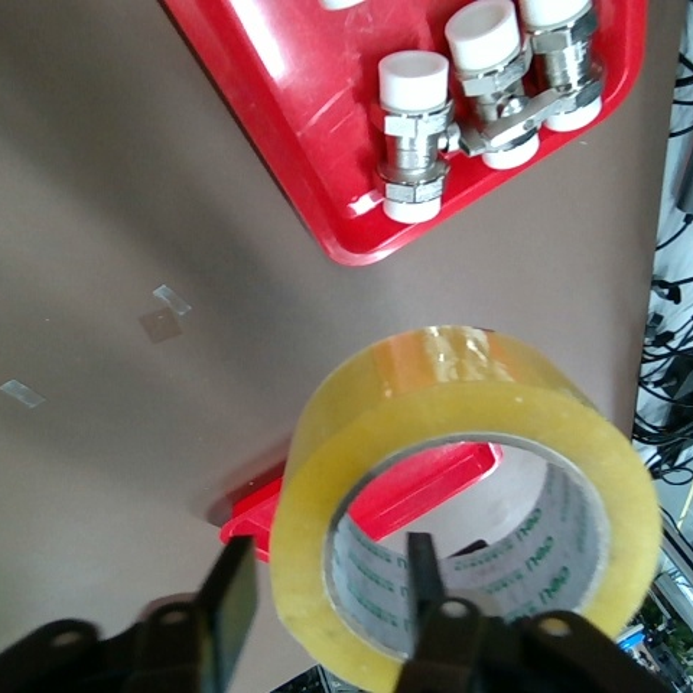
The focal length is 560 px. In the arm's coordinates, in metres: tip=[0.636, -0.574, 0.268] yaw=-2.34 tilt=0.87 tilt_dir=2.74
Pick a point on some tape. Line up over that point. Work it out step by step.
Tape: pixel (435, 386)
Going straight down, the gripper lands at: (331, 564)
Gap right in the picture ≈ 0.037 m
Gap up in the picture ≈ 0.052 m
Picture right, in the arm's axes = (cos(yaw), sin(yaw)) = (cos(-2.34), sin(-2.34)) = (-0.696, -0.718)
Picture up, in the arm's axes = (-sin(yaw), cos(yaw)) = (0.718, -0.696)
Move = gap right × picture right + gap up × picture up = 0.037 × (-0.696, -0.718) + 0.052 × (0.718, -0.696) = (0.012, -0.063) m
New position = tip + move = (0.636, -0.574) + (0.012, -0.063) = (0.648, -0.637) m
Distance to move = √(0.012² + (-0.063)²) = 0.064 m
Lined up to begin with (within 0.02 m)? 0.064 ≥ 0.02, so no
